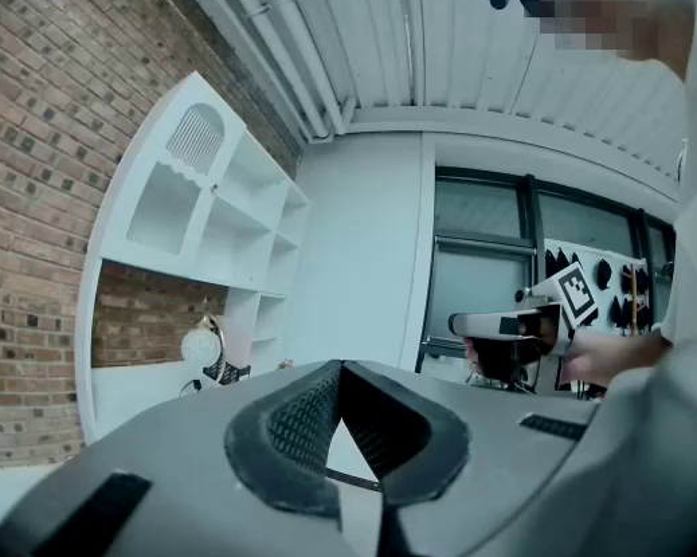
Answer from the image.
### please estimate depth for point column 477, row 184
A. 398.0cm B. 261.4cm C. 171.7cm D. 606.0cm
C. 171.7cm

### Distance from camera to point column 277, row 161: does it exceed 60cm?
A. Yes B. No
A. Yes

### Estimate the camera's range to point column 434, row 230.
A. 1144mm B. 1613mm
B. 1613mm

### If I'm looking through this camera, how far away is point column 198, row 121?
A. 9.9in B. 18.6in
B. 18.6in

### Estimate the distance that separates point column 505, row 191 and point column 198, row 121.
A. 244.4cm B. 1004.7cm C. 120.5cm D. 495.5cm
A. 244.4cm

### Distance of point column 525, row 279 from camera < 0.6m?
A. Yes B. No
B. No

